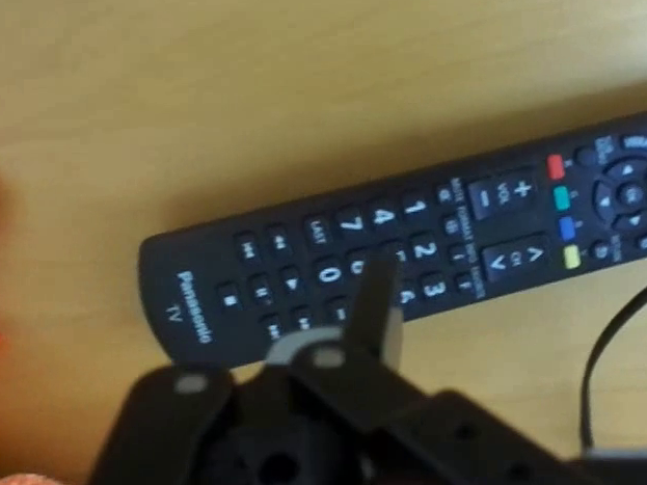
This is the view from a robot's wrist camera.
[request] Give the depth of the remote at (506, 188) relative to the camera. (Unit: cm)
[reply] 23.5 cm.
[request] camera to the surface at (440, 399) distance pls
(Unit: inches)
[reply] 3.8 in.
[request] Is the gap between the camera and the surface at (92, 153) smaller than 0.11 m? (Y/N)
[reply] N.
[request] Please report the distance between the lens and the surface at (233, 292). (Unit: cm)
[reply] 25.0 cm.
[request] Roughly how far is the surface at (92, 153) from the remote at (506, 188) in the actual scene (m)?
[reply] 0.135 m.
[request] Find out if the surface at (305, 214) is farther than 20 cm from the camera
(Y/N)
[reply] Y.
